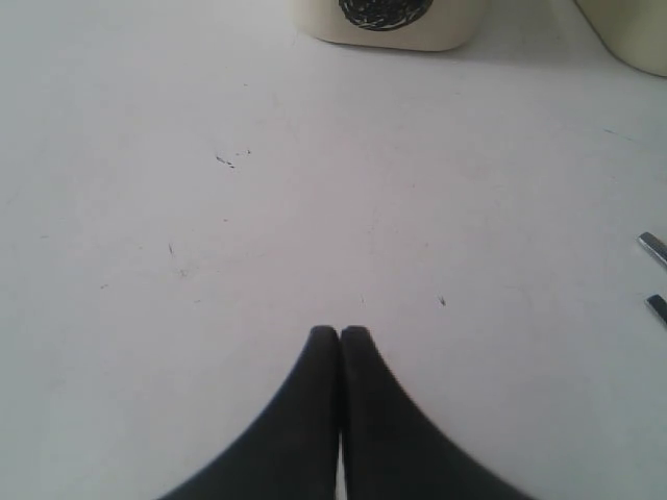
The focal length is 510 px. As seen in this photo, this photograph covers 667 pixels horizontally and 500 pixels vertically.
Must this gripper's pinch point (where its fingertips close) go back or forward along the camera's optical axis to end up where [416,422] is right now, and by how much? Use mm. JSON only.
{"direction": "back", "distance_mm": 42}

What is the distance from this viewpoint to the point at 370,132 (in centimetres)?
33.6

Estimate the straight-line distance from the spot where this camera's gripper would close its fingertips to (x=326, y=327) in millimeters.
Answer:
94

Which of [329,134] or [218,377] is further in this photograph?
[329,134]

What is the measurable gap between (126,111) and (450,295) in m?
0.23

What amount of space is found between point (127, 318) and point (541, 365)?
0.616 feet

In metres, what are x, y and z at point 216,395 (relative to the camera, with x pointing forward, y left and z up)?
(0.210, 0.047, -0.069)

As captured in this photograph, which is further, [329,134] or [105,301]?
[329,134]

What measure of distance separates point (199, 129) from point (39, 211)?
0.10 meters

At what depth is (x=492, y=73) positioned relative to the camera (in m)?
0.40

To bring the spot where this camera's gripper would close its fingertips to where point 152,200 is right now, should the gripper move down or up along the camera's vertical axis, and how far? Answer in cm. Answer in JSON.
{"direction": "up", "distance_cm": 4.6}

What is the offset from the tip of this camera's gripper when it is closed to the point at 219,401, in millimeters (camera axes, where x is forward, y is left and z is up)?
(89, 47, -39)

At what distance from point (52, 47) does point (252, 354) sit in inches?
11.02

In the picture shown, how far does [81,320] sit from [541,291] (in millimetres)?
220

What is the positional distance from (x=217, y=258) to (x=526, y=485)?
0.17m

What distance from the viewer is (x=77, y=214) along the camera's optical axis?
265mm

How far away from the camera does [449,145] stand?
0.34m

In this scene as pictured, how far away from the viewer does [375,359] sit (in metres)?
0.10

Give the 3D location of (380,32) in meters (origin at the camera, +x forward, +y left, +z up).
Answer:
(0.383, -0.036, 0.144)

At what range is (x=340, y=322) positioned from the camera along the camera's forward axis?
0.24m

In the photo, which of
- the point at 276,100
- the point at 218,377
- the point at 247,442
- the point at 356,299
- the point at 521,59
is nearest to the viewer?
the point at 247,442

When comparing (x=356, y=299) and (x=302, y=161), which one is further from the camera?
(x=302, y=161)

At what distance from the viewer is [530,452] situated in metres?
0.21

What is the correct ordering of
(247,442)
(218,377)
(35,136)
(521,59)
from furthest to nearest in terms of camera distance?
(521,59) → (35,136) → (218,377) → (247,442)

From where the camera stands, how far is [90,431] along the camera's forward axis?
19.6 cm

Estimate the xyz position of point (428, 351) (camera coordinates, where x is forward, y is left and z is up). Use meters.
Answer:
(0.234, -0.044, -0.057)

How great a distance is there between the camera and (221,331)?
0.752ft
